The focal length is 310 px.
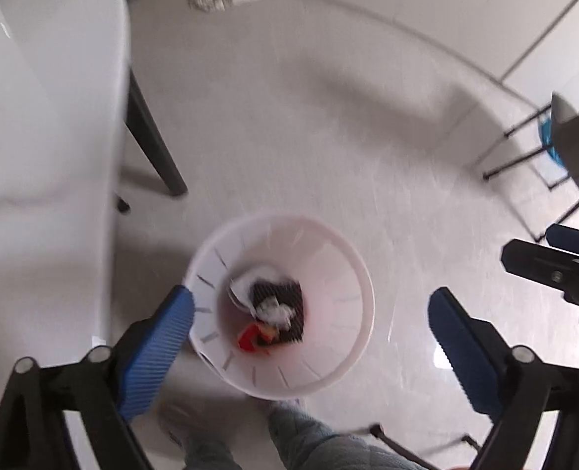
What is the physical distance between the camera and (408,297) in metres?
0.971

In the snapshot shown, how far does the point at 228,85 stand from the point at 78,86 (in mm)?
1017

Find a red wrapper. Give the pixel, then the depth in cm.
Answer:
[253, 337], 53.9 cm

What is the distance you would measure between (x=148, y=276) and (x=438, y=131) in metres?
1.298

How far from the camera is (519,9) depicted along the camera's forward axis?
35.69 inches

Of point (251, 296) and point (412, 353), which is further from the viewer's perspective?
point (412, 353)

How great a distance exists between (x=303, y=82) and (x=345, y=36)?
44.0cm

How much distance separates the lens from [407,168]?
1113mm

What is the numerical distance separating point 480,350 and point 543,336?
1.566 metres

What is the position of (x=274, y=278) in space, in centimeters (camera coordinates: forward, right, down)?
(60.2, -3.0, 8.7)

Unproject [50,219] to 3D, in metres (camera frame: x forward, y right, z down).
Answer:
(0.156, -0.158, -0.006)

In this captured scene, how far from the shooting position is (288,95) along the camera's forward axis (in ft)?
3.653

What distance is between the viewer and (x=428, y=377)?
0.903 meters

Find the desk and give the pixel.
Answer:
[43,136]

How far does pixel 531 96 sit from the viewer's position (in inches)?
54.36

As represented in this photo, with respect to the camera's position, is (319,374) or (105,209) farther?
(319,374)

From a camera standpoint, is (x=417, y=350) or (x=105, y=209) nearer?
(x=105, y=209)

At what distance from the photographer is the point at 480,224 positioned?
111.0 cm

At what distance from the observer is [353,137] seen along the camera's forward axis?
1.109m
